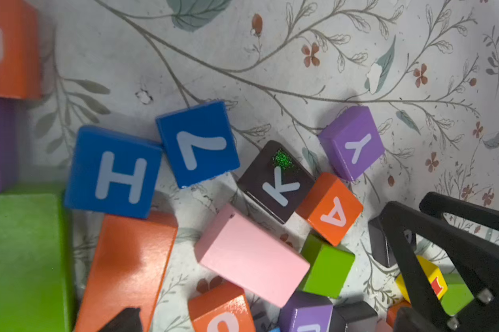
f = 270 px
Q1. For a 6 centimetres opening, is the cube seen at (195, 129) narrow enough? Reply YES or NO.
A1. YES.

